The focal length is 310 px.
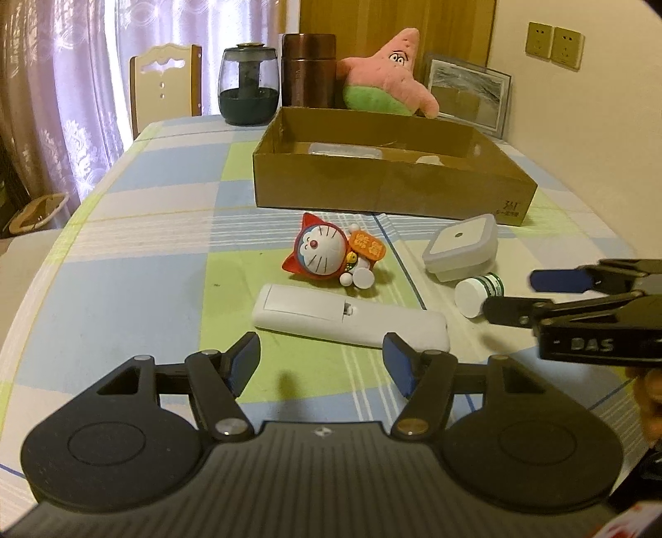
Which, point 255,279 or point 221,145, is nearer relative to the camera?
point 255,279

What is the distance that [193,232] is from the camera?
11.48 inches

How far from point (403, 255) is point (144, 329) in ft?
0.767

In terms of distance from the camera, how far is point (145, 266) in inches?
9.87

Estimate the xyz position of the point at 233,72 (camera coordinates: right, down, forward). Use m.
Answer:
(-0.169, -0.363, 0.490)

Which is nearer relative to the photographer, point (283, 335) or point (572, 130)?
point (283, 335)

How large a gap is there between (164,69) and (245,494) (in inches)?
54.16

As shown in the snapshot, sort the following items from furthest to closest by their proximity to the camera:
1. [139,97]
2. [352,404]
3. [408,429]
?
[139,97]
[352,404]
[408,429]

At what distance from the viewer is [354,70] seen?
21.45 inches

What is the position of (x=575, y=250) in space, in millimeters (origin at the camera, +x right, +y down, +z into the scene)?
(340, -17, 312)

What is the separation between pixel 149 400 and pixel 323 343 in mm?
152

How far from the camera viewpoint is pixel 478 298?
211 mm

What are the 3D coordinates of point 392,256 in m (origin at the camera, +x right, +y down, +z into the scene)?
(0.066, -0.006, 0.287)

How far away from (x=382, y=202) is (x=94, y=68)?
1592mm

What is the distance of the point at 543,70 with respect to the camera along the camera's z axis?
444 mm

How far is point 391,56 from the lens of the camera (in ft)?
1.754

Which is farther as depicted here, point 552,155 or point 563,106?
point 552,155

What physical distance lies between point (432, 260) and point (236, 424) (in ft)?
0.721

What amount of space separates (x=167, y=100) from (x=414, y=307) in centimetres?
127.0

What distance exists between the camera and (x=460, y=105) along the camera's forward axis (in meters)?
0.612

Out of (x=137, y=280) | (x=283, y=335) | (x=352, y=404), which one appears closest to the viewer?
(x=352, y=404)

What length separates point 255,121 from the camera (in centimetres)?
55.1

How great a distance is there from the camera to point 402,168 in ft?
0.972
